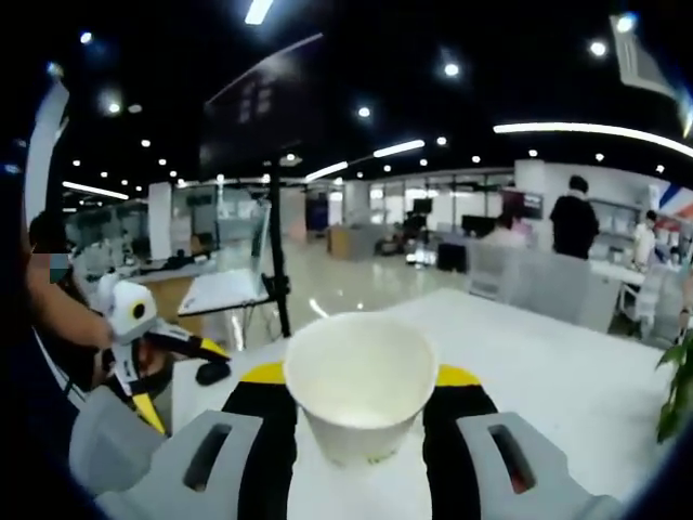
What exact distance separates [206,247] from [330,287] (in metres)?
4.346

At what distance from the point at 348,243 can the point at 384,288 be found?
2.073 m

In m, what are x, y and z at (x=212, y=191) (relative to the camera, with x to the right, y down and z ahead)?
(-4.132, -2.063, 5.368)

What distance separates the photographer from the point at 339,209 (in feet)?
19.116

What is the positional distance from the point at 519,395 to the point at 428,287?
346.8cm

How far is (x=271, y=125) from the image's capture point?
48.3 cm

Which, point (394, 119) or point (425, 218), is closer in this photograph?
point (394, 119)

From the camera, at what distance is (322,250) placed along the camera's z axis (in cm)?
615.0

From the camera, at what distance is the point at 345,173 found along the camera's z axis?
221.60 inches

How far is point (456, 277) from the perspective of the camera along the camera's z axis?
420.8 cm

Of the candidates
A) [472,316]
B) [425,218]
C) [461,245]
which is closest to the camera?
[472,316]

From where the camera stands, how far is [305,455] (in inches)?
10.63

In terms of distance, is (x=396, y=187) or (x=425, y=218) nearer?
(x=425, y=218)

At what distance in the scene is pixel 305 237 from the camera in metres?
6.020

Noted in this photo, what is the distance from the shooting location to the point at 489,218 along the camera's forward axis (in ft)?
14.779

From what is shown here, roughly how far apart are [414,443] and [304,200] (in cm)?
609.2

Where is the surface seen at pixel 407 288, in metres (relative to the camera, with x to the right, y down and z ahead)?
(0.812, 0.409, 3.685)

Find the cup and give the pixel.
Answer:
(361, 385)
